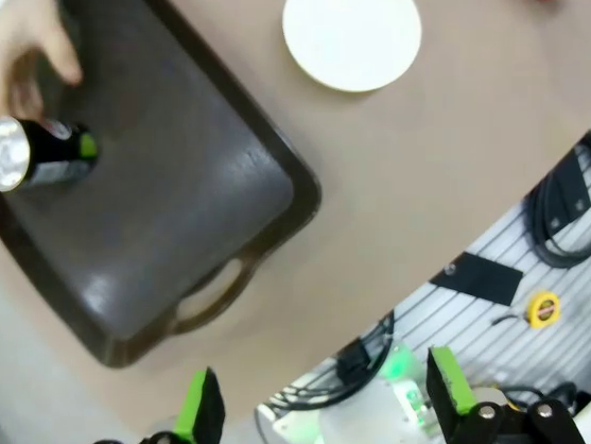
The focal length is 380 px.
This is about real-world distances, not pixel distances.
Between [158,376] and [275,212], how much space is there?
0.212 metres

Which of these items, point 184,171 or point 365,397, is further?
point 365,397

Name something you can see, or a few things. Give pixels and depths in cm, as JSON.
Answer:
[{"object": "can", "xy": [36, 151], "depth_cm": 22.8}]

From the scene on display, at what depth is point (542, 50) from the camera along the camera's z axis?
11.90 inches

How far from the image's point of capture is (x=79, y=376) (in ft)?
1.170

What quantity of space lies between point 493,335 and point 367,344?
24.0 cm

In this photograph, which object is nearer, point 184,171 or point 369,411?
point 184,171

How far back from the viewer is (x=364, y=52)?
26.1 centimetres

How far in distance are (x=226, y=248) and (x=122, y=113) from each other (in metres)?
0.155

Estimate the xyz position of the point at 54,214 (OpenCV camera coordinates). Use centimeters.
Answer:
(-23.2, -0.7, 32.2)

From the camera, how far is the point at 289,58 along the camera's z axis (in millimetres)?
306

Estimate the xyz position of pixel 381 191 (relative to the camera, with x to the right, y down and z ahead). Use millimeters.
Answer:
(76, -27, 336)

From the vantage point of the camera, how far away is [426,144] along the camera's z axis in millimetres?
326

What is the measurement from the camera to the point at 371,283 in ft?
1.175

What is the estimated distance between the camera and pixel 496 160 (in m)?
0.330

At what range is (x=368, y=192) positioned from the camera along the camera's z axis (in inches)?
13.23

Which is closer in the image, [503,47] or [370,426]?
[503,47]

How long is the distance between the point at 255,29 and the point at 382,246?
0.741 ft
